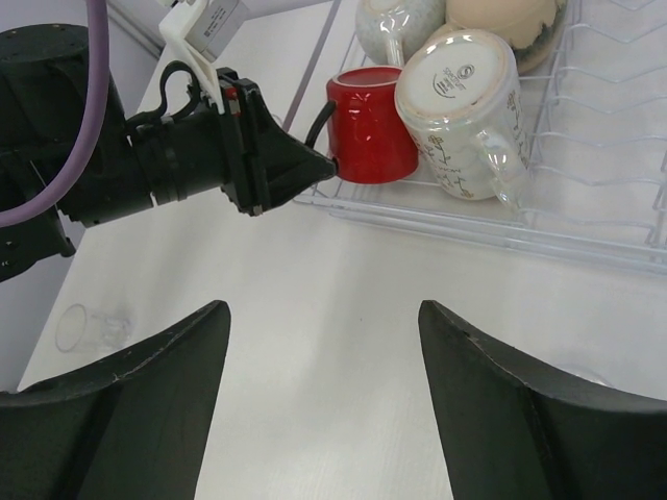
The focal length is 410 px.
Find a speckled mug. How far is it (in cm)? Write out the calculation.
Pixel: (394, 28)
Opposite edges: (356, 33), (430, 33)
Size in the image = 430 − 356 = 74 px
Real size ≈ 7.6 cm
Distance from the camera = focal length × real size / size in the image = 410 × 7.6 / 74 = 42.1 cm
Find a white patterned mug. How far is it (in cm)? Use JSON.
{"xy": [456, 89], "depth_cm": 28.6}
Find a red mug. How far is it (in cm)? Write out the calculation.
Pixel: (371, 146)
Opposite edges: (346, 71), (369, 184)
Size in the image = √((369 − 346)² + (184 − 71)²) = 115 px
Real size ≈ 10.4 cm
Distance from the camera = focal length × real size / size in the image = 410 × 10.4 / 115 = 37.1 cm
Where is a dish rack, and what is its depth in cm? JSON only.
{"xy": [594, 203], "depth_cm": 34.6}
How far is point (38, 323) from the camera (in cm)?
73.1
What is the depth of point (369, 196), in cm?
45.7
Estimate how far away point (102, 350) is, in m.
0.59
